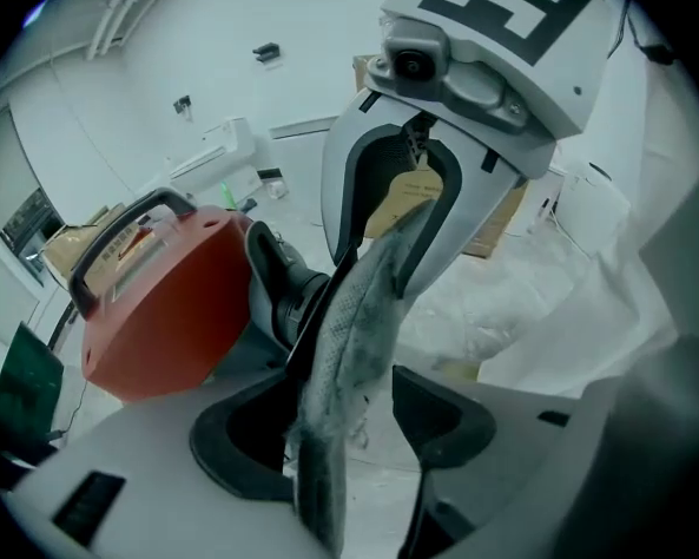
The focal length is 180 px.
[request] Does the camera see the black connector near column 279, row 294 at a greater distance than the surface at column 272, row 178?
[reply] nope
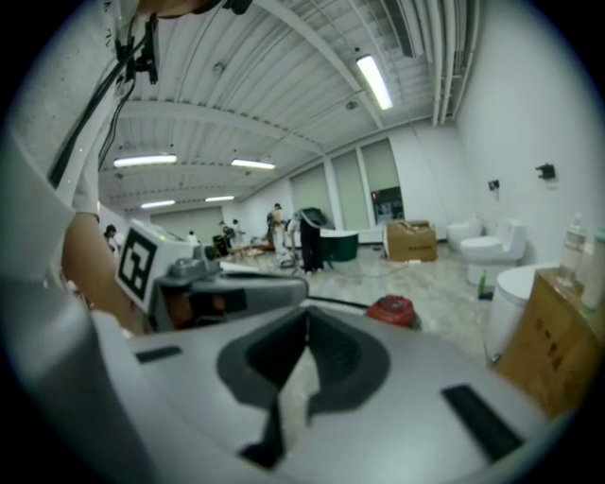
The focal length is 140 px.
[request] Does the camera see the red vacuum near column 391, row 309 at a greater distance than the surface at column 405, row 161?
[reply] nope
